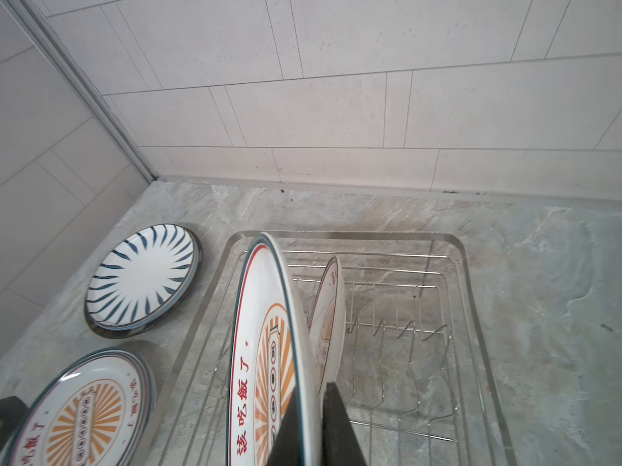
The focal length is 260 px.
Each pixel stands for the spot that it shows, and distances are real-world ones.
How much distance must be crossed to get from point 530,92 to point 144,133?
757mm

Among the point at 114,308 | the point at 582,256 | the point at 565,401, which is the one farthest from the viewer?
the point at 114,308

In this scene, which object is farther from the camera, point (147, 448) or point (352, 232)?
point (352, 232)

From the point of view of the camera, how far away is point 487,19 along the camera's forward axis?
1.112 ft

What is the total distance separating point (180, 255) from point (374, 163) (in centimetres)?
40.7

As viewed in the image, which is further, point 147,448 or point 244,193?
point 244,193

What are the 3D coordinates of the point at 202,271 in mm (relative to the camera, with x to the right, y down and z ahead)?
(-206, 69, 492)

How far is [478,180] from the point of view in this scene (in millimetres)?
492

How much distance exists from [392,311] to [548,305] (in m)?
0.204

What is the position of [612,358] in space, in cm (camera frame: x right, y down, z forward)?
(35.5, 13.8, 30.1)

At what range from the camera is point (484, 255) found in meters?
0.409

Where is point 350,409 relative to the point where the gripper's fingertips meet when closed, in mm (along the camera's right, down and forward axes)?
(49, 150, 223)

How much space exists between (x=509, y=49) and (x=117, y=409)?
0.701 metres

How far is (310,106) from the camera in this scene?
48.2 centimetres

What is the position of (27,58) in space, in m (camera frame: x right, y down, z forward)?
(-0.533, -0.306, 0.510)

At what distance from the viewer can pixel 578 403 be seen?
0.282 metres

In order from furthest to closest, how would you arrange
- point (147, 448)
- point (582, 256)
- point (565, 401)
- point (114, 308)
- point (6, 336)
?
1. point (6, 336)
2. point (114, 308)
3. point (582, 256)
4. point (147, 448)
5. point (565, 401)

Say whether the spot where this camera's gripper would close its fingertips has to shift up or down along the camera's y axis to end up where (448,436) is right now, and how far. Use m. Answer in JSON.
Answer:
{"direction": "down", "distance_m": 0.159}

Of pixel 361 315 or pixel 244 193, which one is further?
pixel 244 193

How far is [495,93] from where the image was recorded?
391mm

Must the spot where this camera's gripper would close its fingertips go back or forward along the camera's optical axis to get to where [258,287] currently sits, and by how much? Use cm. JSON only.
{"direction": "forward", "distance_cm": 9.8}

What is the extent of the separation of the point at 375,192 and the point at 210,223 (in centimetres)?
35.5

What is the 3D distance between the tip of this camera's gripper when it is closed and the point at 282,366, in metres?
0.066

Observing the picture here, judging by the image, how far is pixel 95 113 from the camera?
1.989 feet

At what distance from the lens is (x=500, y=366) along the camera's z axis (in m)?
0.316

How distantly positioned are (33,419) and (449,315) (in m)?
0.614

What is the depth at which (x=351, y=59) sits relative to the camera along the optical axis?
0.411 meters
